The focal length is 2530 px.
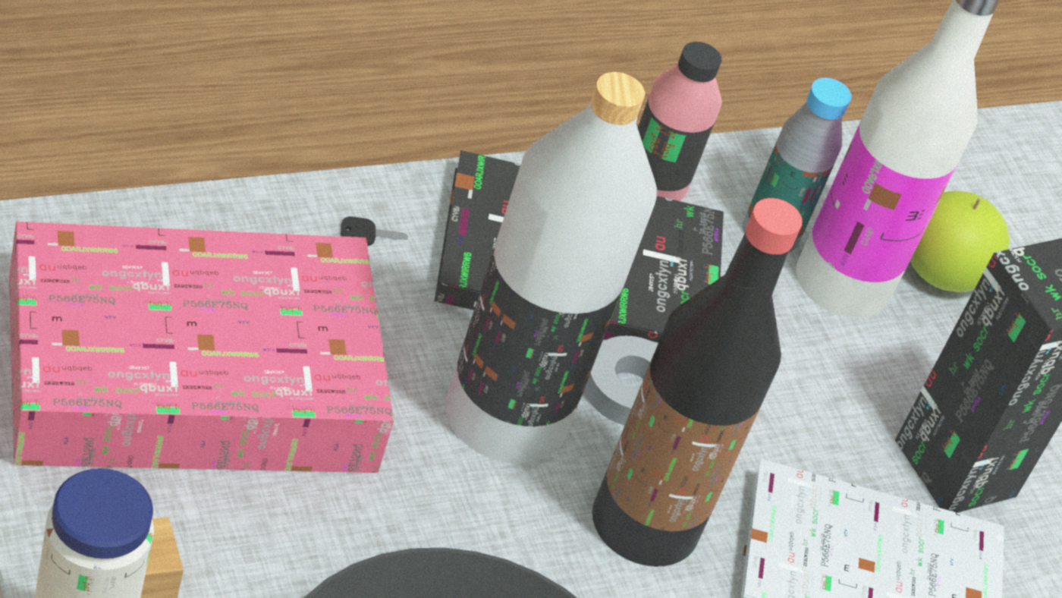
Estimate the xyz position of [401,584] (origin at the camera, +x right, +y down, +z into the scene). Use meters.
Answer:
(-0.082, 0.181, 1.606)

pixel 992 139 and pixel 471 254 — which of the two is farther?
pixel 992 139

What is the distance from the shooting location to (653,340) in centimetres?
182.5

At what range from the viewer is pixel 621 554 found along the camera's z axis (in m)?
1.70

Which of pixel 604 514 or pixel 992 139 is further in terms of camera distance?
pixel 992 139

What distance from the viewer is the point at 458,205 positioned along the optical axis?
73.19 inches

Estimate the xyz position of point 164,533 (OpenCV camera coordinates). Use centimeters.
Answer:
(-22.8, 14.5, 157.2)

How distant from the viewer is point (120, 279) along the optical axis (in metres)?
1.68

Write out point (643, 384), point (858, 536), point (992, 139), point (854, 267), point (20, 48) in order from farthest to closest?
point (20, 48) → point (992, 139) → point (854, 267) → point (858, 536) → point (643, 384)

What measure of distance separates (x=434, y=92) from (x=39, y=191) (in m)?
0.50

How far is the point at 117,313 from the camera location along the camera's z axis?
5.456ft

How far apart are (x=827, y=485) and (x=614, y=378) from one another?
16.6cm

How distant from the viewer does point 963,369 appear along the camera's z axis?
173.8cm

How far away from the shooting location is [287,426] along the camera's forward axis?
1645 millimetres

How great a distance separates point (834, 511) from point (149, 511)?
52.1 cm

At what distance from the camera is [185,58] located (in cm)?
291.0

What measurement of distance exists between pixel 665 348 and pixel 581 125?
0.15 m
